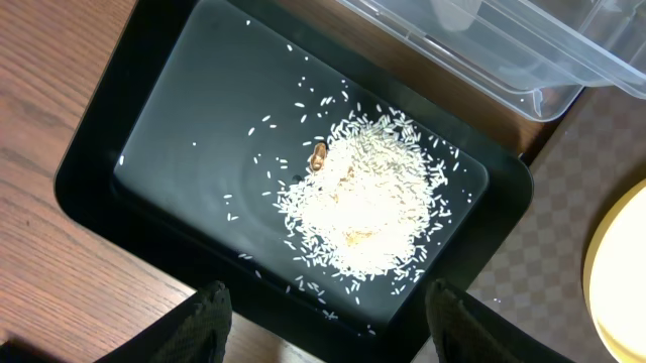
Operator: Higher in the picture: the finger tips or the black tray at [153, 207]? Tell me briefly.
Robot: In the picture, the black tray at [153, 207] appears higher than the finger tips.
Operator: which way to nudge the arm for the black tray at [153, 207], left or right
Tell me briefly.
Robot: left
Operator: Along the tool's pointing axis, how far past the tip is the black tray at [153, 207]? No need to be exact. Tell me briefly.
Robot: It's 6 inches.
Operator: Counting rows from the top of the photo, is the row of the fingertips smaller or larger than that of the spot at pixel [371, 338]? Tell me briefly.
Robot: The row number is smaller for the fingertips.
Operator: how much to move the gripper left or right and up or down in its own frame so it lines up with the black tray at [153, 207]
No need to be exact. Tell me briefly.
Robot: Go 5 inches left and 2 inches down.
